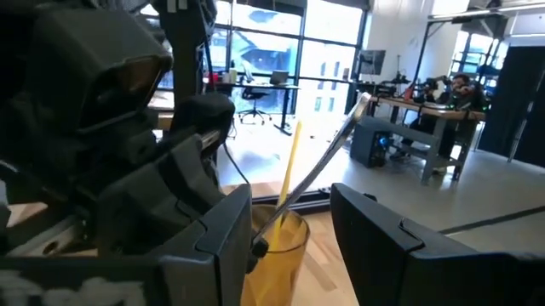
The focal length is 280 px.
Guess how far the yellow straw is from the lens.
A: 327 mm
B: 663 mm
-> A
